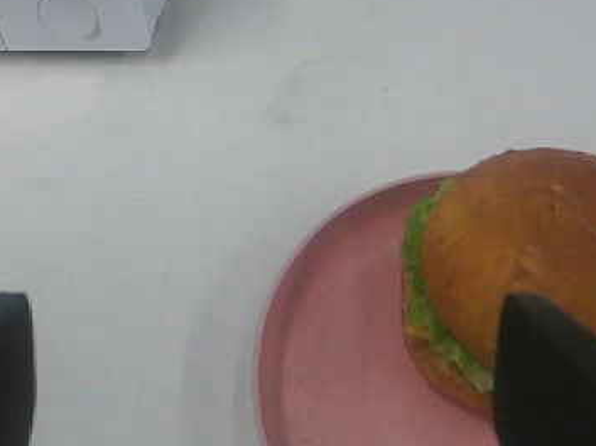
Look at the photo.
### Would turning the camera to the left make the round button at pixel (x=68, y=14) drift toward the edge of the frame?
no

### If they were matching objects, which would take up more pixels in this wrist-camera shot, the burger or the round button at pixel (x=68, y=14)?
the burger

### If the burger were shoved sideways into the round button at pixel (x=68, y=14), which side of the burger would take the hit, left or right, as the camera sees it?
left

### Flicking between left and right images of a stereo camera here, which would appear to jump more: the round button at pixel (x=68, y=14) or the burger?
the burger

